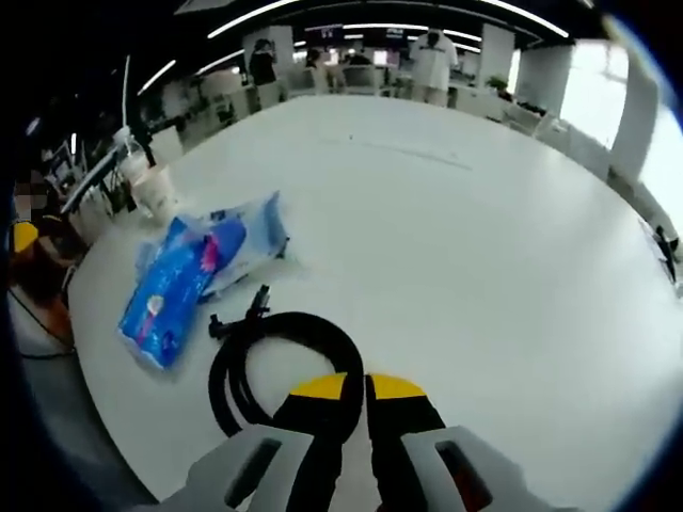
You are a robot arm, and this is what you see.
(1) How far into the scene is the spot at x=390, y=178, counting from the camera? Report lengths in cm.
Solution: 28.8 cm
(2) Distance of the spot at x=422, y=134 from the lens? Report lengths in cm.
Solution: 41.5 cm
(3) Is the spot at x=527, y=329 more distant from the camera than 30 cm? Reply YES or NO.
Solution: NO
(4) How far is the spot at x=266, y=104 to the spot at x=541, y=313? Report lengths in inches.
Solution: 141.5 in
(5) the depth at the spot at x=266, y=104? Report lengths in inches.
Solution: 96.7 in
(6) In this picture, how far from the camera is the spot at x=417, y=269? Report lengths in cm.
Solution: 19.2 cm
